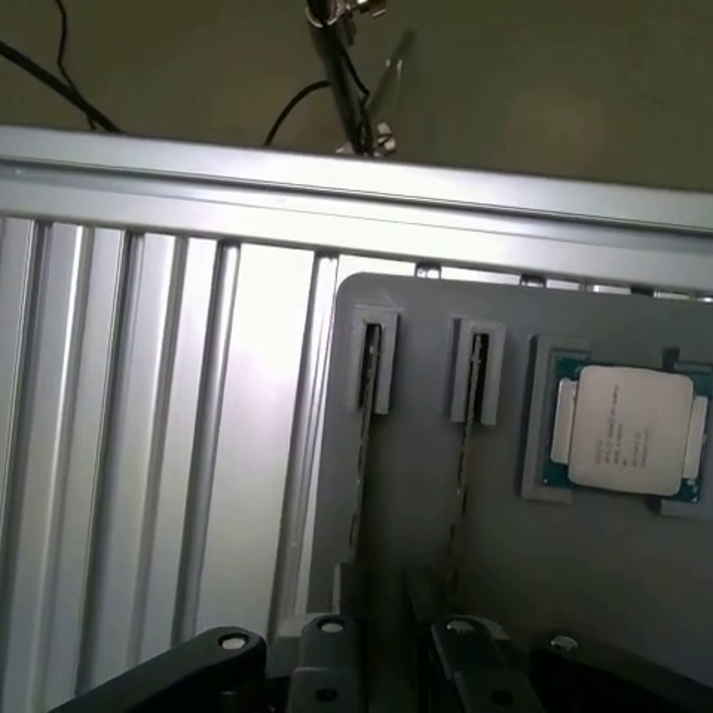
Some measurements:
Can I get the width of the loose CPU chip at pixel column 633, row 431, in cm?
Maybe 5.1cm.
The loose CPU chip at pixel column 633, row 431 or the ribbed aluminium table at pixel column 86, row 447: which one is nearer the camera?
Going with the loose CPU chip.
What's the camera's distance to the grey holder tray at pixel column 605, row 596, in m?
Looks like 0.212m.
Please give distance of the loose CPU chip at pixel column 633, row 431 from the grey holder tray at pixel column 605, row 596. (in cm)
6.4cm or so.
